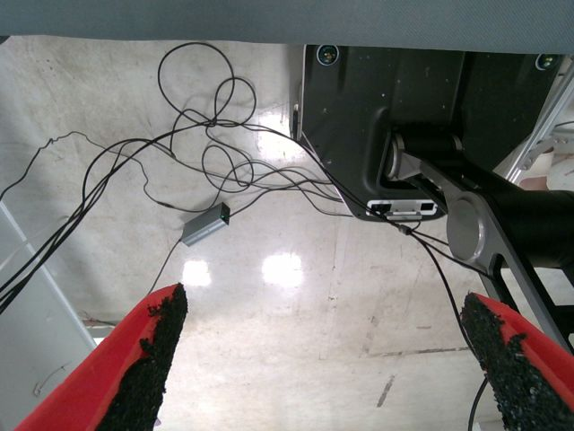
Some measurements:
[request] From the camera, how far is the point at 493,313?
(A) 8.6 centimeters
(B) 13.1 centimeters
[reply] (A)
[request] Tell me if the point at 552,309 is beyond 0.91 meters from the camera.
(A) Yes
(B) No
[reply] (B)
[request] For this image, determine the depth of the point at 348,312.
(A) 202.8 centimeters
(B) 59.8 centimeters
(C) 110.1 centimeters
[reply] (A)
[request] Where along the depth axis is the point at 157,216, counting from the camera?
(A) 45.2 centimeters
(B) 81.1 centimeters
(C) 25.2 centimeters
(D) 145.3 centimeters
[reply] (D)
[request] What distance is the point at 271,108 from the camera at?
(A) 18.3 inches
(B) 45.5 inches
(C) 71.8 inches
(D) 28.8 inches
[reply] (B)
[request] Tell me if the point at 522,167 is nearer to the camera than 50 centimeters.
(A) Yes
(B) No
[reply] (B)
